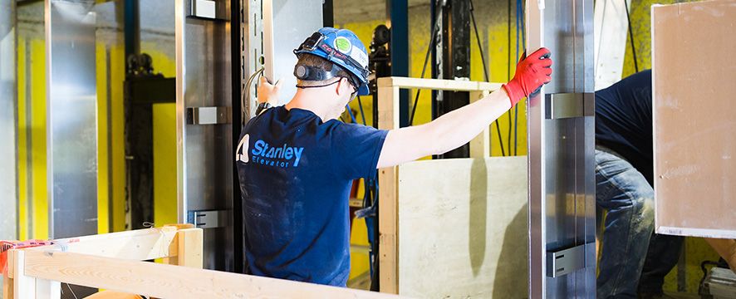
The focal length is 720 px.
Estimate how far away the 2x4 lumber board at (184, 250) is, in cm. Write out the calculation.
Edge pixels: (191, 227), (191, 267)
Physical size ≈ 12.4 cm
Apparent size = 267 − 227 = 40 px
Depth = focal length × physical size ÷ apparent size = 720 × 12.4 ÷ 40 = 223.2 cm
